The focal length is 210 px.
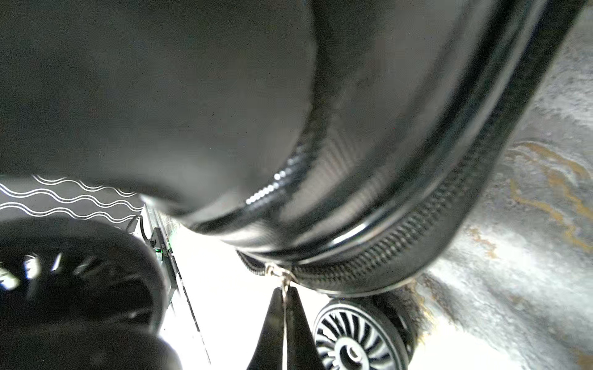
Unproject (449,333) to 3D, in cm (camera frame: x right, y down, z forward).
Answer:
(9.3, 8.1, 12.0)

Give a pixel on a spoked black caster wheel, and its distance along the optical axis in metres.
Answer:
(355, 342), 0.129 metres

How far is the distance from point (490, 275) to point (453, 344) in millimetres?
42

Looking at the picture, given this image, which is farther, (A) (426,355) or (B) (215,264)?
(B) (215,264)

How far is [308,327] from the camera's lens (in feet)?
0.232

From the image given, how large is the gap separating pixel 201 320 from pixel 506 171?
14.32 inches

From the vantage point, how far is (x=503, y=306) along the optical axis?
109mm

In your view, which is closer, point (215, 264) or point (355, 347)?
point (355, 347)

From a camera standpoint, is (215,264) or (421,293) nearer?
(421,293)

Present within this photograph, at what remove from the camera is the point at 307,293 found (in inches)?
7.50

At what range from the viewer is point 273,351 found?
61mm

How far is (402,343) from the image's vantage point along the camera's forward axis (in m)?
0.123

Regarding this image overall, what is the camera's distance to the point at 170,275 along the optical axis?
402 mm

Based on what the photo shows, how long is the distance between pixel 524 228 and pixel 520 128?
0.053 meters

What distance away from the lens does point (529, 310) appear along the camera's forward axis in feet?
0.336

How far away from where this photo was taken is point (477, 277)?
4.62 inches

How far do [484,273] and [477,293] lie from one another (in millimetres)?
11

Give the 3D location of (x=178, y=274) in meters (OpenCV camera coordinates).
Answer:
(-0.206, 0.157, 0.380)
